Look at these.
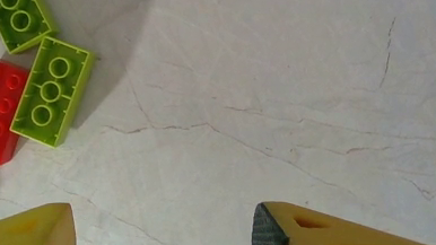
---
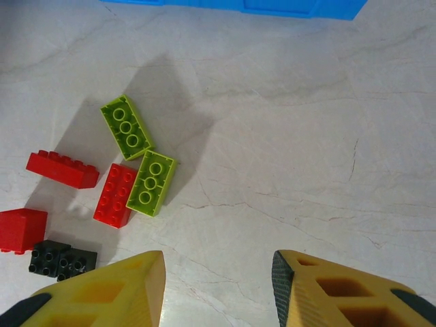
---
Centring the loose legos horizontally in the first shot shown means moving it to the right.
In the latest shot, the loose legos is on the left.
